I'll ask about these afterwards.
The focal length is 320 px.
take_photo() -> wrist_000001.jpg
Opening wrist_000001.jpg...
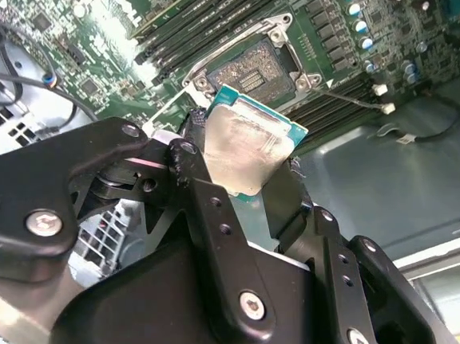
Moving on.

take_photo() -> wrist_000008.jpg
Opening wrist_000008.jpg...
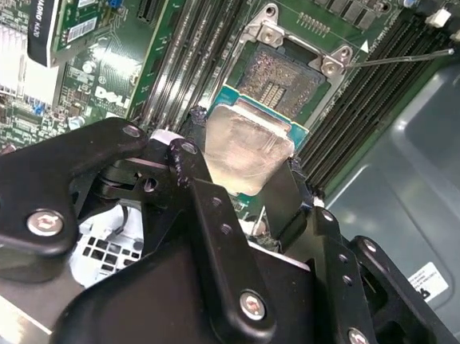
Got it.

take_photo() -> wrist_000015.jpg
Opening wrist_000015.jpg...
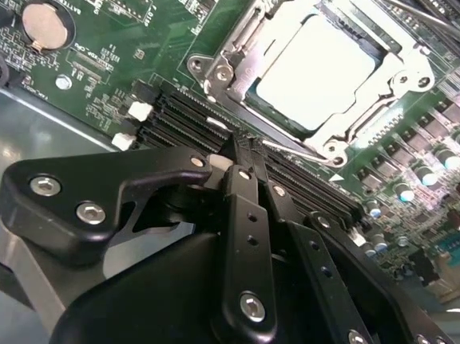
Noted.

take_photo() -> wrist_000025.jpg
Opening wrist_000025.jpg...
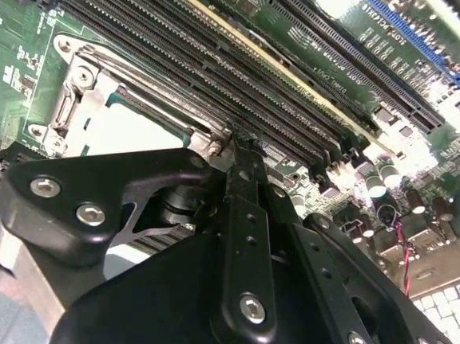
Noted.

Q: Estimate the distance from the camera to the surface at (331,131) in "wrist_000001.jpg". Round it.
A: It's about 30 cm away.
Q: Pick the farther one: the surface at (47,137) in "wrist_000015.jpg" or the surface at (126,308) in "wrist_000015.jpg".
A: That's the surface at (47,137) in "wrist_000015.jpg".
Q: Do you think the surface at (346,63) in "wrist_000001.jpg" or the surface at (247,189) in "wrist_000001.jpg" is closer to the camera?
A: The surface at (247,189) in "wrist_000001.jpg" is nearer.
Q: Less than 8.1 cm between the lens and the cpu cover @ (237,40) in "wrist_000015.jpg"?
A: no
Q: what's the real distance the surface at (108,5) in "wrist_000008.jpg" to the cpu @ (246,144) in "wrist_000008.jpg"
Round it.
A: That's roughly 12 cm.
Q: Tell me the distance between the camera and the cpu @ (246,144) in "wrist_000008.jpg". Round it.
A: 15 cm.
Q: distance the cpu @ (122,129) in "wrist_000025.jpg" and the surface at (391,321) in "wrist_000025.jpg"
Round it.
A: Straight line: 13 cm.
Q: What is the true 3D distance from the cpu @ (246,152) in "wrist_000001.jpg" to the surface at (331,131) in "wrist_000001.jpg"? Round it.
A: It's about 17 cm.
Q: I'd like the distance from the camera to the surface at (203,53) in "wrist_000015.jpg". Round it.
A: The camera is 15 cm from the surface at (203,53) in "wrist_000015.jpg".
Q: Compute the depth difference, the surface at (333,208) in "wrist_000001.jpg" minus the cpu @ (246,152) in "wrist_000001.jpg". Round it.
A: Estimated 10 cm.
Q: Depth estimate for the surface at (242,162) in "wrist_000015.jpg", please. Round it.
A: Roughly 13 cm from the viewpoint.
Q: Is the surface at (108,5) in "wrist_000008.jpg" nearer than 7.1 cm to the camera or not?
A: no
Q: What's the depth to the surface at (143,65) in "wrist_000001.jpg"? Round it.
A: It's 25 cm away.
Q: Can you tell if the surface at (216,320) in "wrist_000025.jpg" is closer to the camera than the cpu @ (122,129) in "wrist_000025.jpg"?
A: yes
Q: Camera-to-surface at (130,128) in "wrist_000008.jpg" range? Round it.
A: Close to 11 cm.
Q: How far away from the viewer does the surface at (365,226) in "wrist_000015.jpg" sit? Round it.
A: Around 19 cm.
